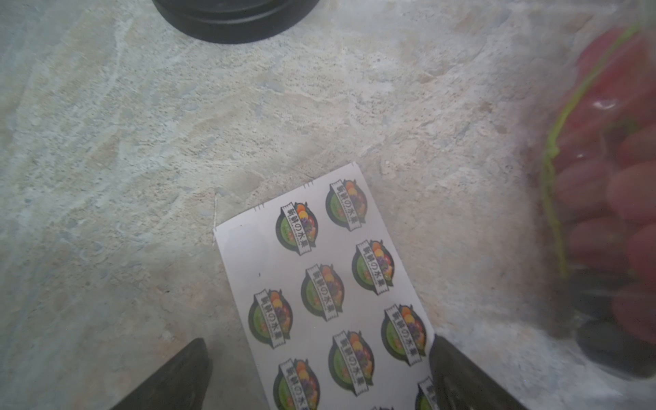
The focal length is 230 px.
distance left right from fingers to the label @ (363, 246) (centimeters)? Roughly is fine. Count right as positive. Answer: +2
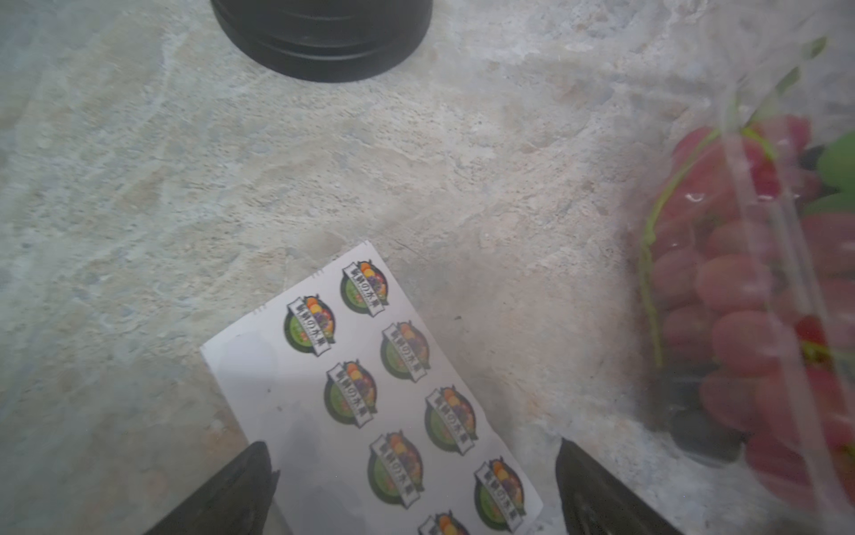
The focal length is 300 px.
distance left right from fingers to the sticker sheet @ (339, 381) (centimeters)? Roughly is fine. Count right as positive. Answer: -3
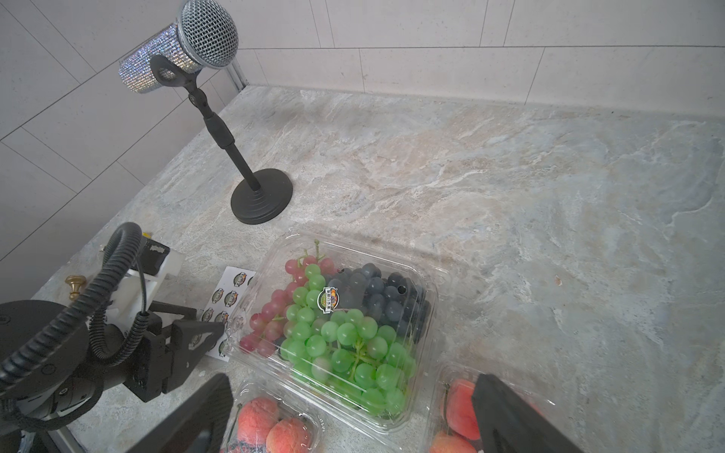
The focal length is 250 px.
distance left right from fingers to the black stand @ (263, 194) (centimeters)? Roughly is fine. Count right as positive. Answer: -16
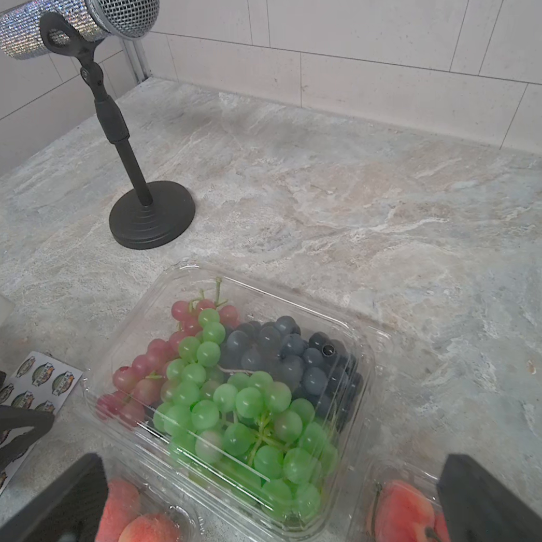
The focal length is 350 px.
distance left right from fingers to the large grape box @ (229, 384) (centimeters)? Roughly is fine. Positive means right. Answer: -3
